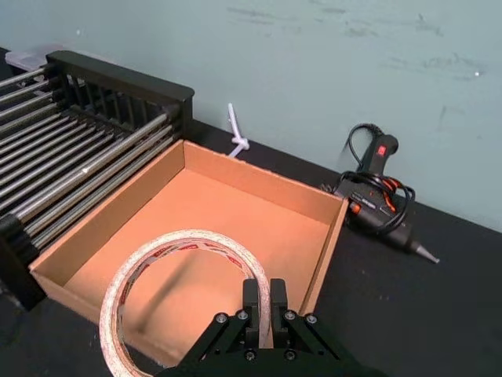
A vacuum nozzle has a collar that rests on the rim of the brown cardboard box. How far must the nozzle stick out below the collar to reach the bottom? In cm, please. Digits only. 3.8
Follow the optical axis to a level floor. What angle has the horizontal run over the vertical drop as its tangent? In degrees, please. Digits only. 48
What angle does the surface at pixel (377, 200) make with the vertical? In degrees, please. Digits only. 64
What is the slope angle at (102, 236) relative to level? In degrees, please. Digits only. 88
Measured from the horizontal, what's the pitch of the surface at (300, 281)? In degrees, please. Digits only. 1
